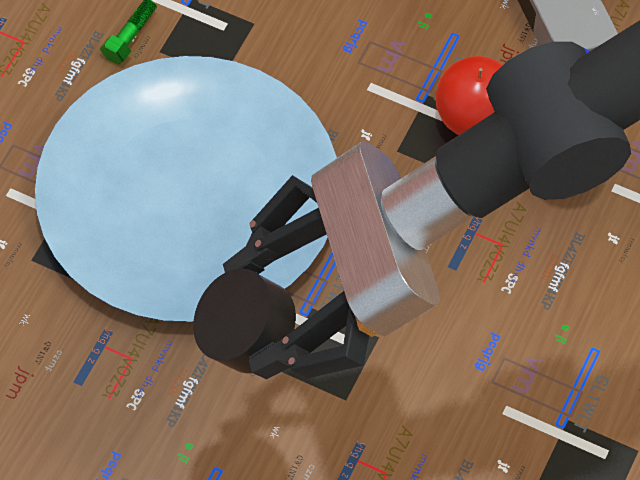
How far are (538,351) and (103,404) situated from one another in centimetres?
30.3

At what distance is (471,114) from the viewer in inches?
65.20

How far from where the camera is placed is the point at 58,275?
1643 mm

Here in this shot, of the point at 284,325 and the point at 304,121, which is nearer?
the point at 284,325

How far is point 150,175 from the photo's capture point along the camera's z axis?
1.677 metres

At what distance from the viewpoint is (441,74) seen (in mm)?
1724

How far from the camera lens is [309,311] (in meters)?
1.631

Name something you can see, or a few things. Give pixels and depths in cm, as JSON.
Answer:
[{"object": "plate", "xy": [173, 179], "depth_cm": 167.6}, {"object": "cylinder", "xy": [241, 317], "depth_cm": 141.1}]

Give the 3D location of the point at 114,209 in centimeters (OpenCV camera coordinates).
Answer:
(-14.7, -2.2, 166.4)

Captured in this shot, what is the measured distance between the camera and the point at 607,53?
1.306 metres

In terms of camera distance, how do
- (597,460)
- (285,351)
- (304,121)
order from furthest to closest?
(304,121), (597,460), (285,351)

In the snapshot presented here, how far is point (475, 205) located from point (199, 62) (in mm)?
420

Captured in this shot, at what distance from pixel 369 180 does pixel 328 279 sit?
0.275 m

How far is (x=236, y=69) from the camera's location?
1706mm

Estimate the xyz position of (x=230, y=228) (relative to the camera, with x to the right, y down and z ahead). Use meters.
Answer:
(-0.064, -0.008, 1.657)

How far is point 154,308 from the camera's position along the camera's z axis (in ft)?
5.295

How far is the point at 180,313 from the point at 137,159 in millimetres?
135
